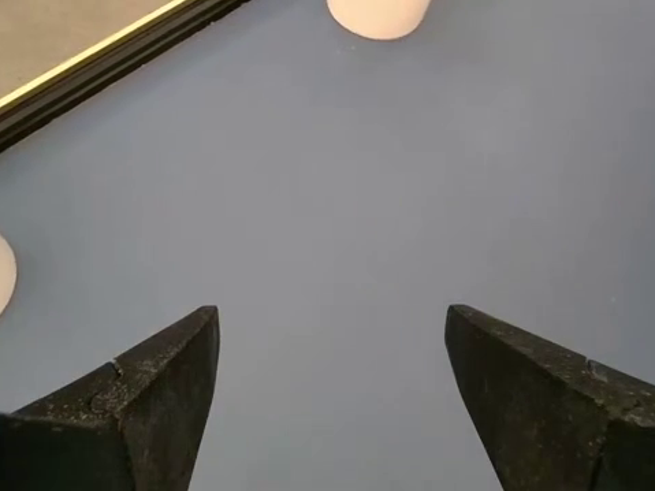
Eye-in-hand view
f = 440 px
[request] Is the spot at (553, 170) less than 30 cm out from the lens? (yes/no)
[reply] no
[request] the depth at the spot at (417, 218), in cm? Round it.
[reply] 37 cm
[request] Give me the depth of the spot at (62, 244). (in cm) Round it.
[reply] 31 cm
